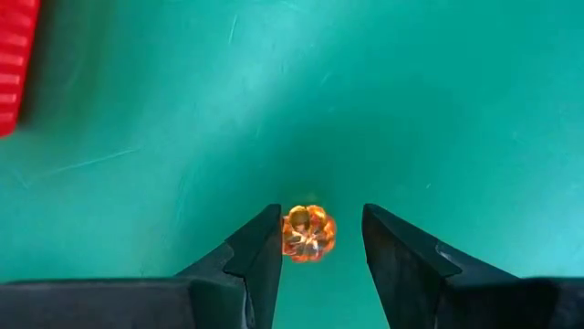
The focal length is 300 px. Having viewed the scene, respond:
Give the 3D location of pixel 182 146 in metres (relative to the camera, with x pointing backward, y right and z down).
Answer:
(-0.113, -0.043, -0.008)

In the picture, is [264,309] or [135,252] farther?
[135,252]

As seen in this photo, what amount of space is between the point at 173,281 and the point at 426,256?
54 mm

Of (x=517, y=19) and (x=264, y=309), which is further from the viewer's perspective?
(x=517, y=19)

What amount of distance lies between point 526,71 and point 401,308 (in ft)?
0.350

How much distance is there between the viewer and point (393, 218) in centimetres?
9.1

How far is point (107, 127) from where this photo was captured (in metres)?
0.113

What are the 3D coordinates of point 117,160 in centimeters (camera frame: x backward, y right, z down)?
(-11.5, -7.0, -0.3)

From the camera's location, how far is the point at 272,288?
3.34 inches

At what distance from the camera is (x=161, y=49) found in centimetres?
11.0

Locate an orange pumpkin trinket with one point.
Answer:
(308, 232)

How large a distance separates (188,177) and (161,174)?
11 millimetres

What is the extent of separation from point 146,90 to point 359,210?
9.5 cm

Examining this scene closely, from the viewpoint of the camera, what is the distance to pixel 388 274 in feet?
0.269

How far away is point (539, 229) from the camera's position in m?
0.126

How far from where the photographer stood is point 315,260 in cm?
11.8

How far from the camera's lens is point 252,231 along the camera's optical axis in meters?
0.082
